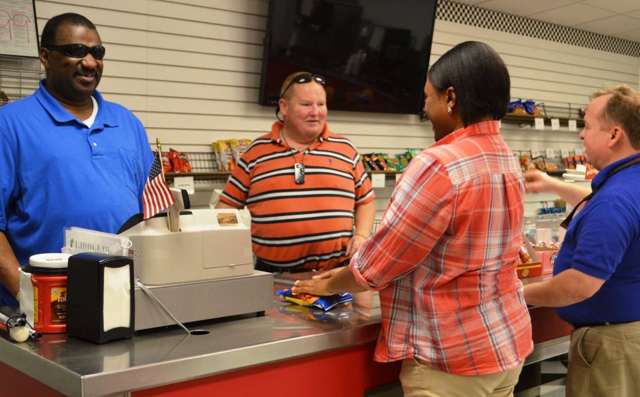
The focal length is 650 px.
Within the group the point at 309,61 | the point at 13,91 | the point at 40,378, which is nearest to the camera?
the point at 40,378

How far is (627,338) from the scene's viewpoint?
2331 mm

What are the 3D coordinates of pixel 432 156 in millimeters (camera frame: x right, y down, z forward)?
(291, -107, 1658)

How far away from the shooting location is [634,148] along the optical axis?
7.57 ft

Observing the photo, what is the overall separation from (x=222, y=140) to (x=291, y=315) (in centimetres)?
304

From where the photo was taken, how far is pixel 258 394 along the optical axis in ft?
5.75

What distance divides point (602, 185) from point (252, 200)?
163 centimetres

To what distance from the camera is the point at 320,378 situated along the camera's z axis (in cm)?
191

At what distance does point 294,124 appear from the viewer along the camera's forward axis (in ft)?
10.4

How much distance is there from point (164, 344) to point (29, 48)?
2.96 metres

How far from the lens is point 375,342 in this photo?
6.70 ft

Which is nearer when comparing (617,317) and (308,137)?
(617,317)

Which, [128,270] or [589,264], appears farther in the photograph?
[589,264]

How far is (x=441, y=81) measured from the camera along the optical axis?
1747 millimetres

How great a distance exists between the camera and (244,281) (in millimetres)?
1969

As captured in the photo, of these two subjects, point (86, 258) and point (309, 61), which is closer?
point (86, 258)

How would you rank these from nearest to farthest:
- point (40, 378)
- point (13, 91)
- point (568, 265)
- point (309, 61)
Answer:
1. point (40, 378)
2. point (568, 265)
3. point (13, 91)
4. point (309, 61)

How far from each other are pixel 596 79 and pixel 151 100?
5.76 meters

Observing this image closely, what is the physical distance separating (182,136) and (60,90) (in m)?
2.38

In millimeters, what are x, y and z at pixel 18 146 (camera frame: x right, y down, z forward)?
(-1072, -184, 2343)

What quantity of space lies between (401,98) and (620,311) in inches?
153

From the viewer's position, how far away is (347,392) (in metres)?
1.98

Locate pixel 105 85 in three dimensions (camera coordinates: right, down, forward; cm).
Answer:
(-145, -77, 445)
